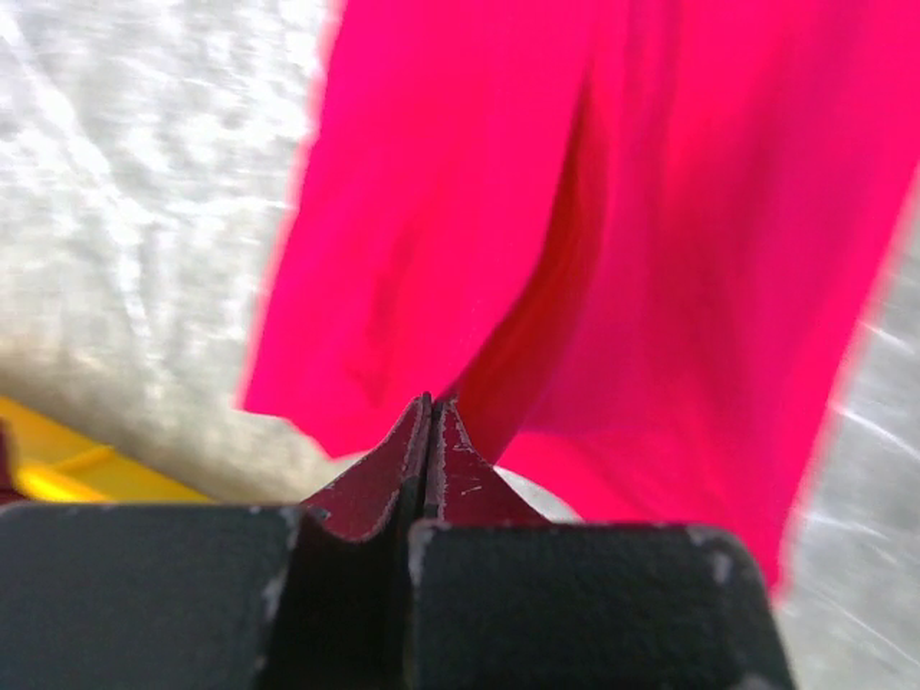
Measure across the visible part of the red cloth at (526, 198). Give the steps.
True size ≈ 23.3 cm
Edges: (318, 138), (865, 298)
Size in the image = √((865 − 318)² + (298 − 138)²) = 570 px
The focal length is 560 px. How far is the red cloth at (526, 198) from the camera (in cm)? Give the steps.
Distance = focal length × true size / size in the image = 560 × 23.3 / 570 = 22.9 cm
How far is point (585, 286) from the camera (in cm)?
21.9
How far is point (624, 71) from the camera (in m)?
0.201
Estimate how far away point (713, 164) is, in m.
0.204
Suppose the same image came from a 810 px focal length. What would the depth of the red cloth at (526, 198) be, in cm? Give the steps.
Distance = focal length × true size / size in the image = 810 × 23.3 / 570 = 33.1 cm
